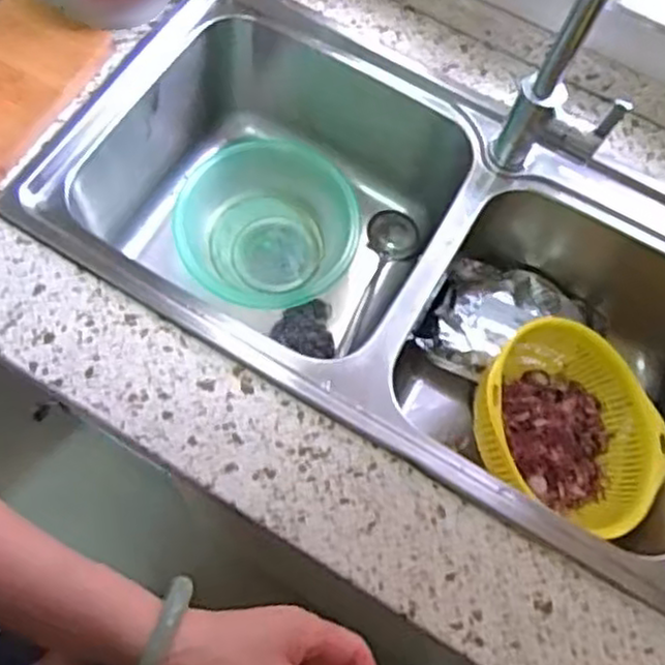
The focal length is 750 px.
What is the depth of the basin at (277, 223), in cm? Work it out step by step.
Endpoints: (170, 221), (362, 221)
Actual span ≈ 24.6 cm
Apparent span = 362 - 170 = 192 px
Depth = focal length * actual span / apparent span = 750 * 24.6 / 192 = 96.1 cm
